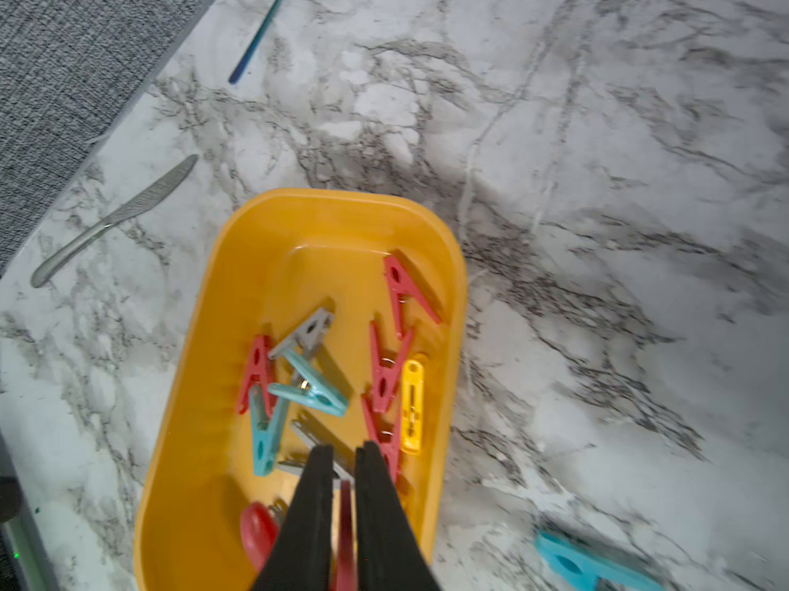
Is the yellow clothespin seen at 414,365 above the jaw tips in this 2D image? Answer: yes
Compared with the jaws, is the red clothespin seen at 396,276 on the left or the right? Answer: right
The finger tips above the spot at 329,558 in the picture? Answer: yes
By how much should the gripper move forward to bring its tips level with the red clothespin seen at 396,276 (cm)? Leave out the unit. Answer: 16.1
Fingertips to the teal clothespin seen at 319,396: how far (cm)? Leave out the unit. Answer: 15.3
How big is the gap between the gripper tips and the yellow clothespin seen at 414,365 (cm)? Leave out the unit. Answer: 13.2
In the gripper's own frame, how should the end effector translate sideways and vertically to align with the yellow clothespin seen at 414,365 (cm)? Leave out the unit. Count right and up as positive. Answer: 4.3, -6.2
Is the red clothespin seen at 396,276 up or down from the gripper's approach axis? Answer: down
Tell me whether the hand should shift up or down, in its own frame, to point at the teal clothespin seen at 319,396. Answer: down
